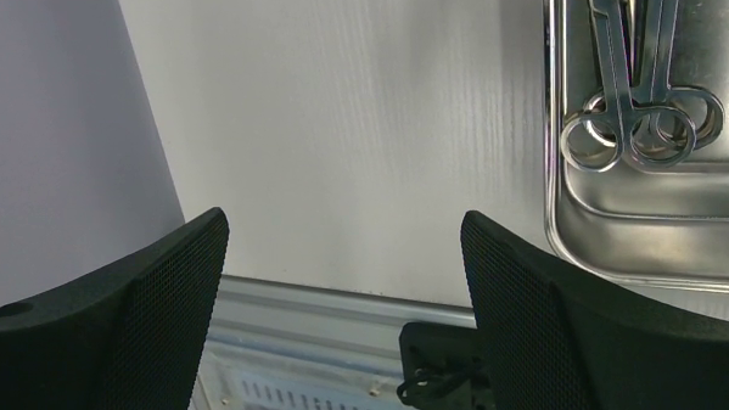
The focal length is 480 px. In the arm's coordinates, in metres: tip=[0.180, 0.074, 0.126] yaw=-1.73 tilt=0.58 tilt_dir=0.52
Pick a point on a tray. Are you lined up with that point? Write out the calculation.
Tray: at (553, 99)
Spot straight below the gripper: (431, 107)
Error right in the picture ≈ 0.057 m
Error up in the picture ≈ 0.012 m
Picture right, in the arm's axes = (cos(yaw), sin(yaw)) = (cos(-1.73), sin(-1.73)) = (-0.159, -0.987)
Picture up, in the arm's axes = (-sin(yaw), cos(yaw)) = (0.987, -0.159)
Move = error right * picture right + error up * picture up = 0.057 * (-0.159, -0.987) + 0.012 * (0.987, -0.159) = (0.003, -0.058) m
Goal = tip + move = (0.180, 0.074) + (0.003, -0.058) = (0.183, 0.016) m
Distance to move = sqrt(0.003^2 + (-0.058)^2) = 0.058 m
Lined up (within 0.02 m)? 0.058 >= 0.02, so no
